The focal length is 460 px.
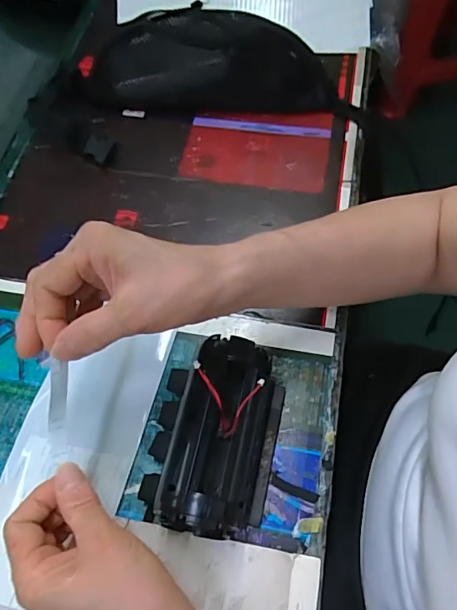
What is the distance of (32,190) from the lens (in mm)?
532

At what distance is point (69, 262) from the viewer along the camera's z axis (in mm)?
275

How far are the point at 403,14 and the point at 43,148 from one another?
1.886ft

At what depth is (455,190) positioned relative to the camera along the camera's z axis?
38.3 cm

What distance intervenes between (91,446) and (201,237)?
0.231 m

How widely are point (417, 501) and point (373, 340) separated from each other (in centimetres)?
26.8

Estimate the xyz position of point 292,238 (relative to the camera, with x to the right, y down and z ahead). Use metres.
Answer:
(0.044, -0.045, 0.324)

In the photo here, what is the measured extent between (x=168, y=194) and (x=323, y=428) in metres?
0.296

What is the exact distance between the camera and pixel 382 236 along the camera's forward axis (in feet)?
1.167

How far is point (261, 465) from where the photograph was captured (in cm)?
35.9

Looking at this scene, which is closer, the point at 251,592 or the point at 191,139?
the point at 251,592

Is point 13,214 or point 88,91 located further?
point 88,91

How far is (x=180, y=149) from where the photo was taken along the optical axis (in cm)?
54.7

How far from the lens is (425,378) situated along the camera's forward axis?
46.6 centimetres

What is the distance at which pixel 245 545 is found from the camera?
334 millimetres

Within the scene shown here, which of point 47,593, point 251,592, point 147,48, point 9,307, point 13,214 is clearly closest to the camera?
point 47,593

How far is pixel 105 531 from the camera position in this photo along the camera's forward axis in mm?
265

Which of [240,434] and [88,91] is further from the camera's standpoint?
[88,91]

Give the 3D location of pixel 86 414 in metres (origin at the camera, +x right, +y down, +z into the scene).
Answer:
(-0.123, 0.095, 0.397)

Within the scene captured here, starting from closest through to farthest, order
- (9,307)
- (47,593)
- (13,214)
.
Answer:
(47,593), (9,307), (13,214)

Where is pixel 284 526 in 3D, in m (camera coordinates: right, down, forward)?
(0.044, 0.171, 0.344)

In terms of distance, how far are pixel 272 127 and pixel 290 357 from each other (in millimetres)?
289

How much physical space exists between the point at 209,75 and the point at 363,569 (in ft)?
1.775
